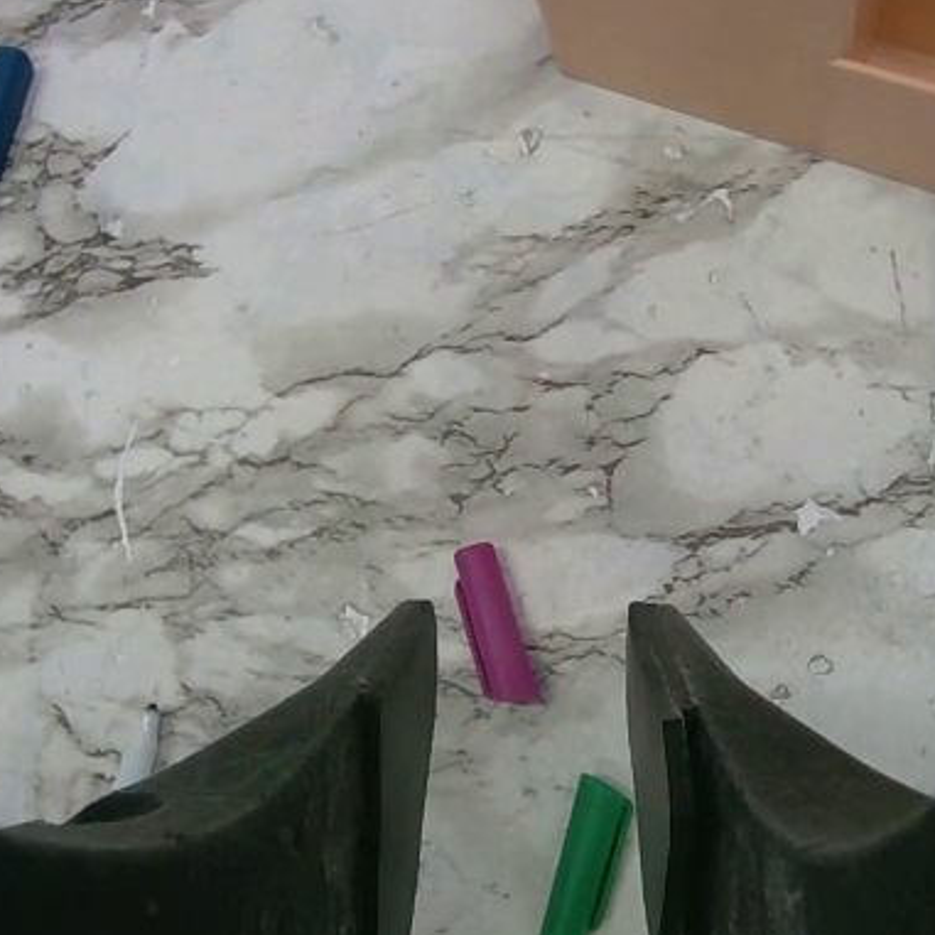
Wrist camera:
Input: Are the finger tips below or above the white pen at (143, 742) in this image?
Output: Above
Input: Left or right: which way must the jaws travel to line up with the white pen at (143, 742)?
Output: Left
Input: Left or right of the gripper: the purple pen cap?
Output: Left
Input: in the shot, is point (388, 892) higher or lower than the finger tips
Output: Lower
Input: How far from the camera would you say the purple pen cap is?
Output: 9.5 inches
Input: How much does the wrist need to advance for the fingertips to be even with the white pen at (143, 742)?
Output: 1.5 inches
